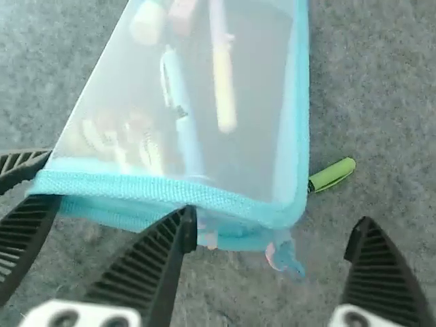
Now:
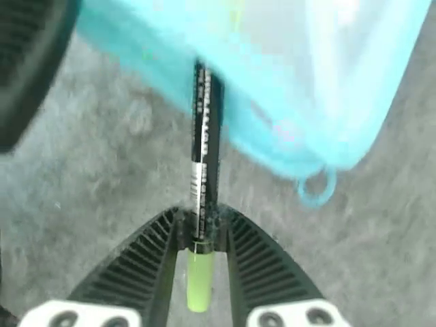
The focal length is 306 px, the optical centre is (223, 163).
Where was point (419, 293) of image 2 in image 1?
out of view
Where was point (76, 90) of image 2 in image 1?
hidden
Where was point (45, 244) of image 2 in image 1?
out of view
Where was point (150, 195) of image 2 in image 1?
hidden
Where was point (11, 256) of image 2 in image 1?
out of view
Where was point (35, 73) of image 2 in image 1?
moved
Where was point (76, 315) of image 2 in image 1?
on the gripper
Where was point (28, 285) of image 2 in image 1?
out of view
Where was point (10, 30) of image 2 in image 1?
moved
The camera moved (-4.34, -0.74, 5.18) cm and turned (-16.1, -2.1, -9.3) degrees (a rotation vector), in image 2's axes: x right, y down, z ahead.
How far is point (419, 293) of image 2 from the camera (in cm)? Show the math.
In image 1: out of view, so can't triangulate
Estimated depth: about 24.5 cm
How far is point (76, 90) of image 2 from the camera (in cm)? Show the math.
In image 1: hidden, so can't triangulate
Estimated depth: about 19.7 cm
